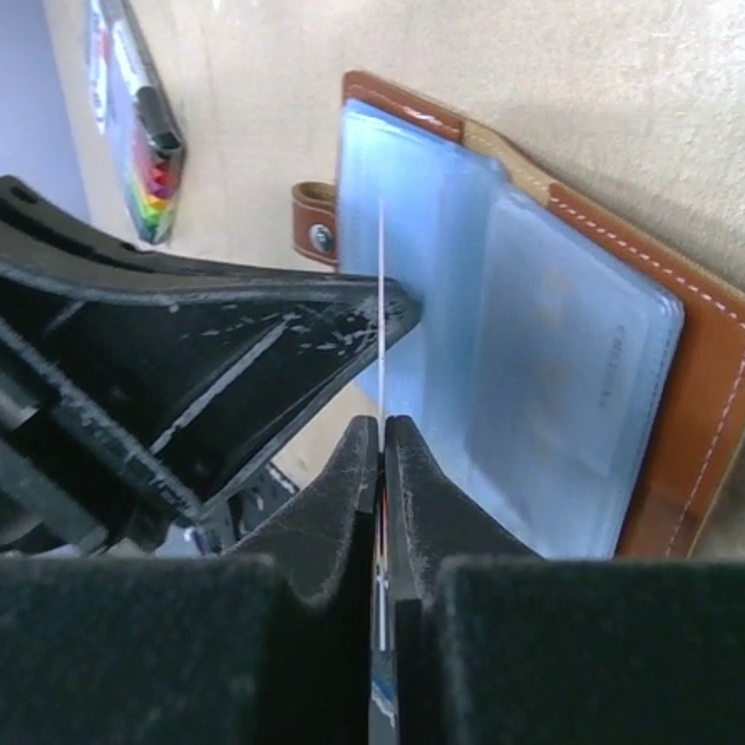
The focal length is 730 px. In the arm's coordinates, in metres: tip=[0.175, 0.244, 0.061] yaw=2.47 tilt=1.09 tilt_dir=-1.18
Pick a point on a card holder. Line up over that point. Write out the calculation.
Card holder: pixel (729, 342)
Going straight down, the gripper lands at: (523, 385)
Error right in the picture ~ 0.048 m
Error up in the picture ~ 0.029 m
Picture right, in the arm's axes = (cos(yaw), sin(yaw)) = (cos(2.47), sin(2.47)) = (-0.783, 0.622)
Picture up, in the arm's axes = (-sin(yaw), cos(yaw)) = (-0.622, -0.783)
Move = error right * picture right + error up * picture up = 0.048 * (-0.783, 0.622) + 0.029 * (-0.622, -0.783) = (-0.056, 0.007) m
New position = tip + move = (0.175, 0.244) + (-0.056, 0.007) = (0.119, 0.251) m
Length of the move = sqrt((-0.056)**2 + 0.007**2) = 0.056 m
Already lined up (within 0.02 m)? 0.056 >= 0.02, so no
